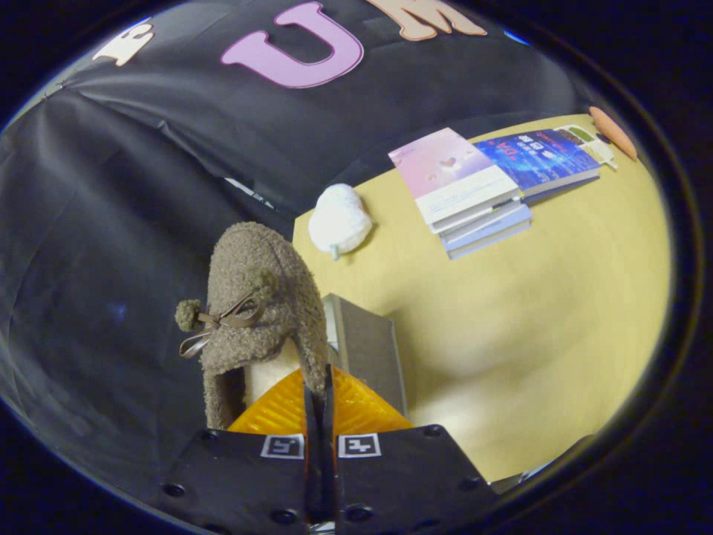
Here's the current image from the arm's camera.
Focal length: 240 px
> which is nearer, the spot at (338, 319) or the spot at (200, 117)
spot at (338, 319)
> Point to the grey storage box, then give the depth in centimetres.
(367, 349), 27.2 centimetres
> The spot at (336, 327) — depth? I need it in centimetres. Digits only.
23.2
